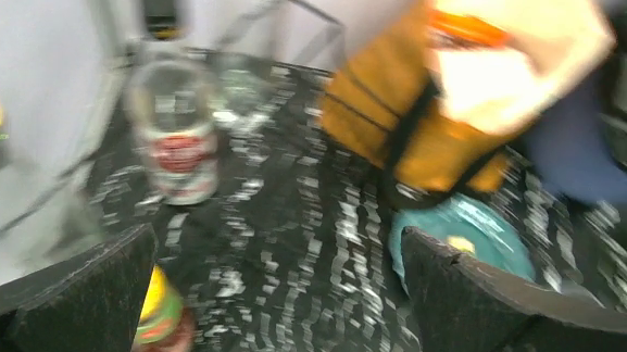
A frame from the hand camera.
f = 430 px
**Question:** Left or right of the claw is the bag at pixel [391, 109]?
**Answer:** Right for the bag at pixel [391, 109].

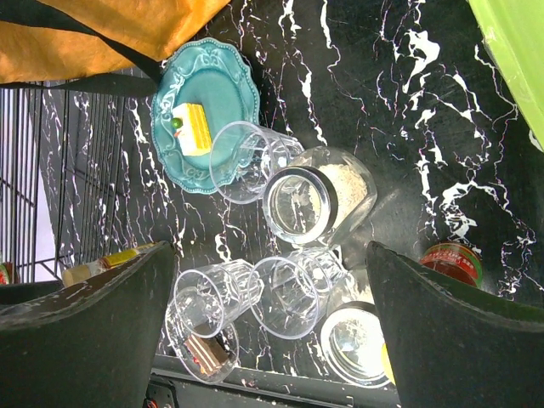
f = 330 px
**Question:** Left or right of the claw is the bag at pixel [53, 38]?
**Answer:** Left for the bag at pixel [53, 38].

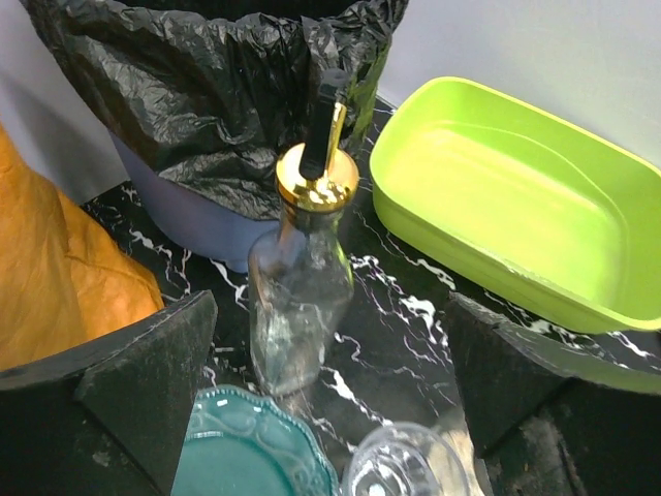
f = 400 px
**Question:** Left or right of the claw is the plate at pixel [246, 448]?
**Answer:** Left for the plate at pixel [246, 448].

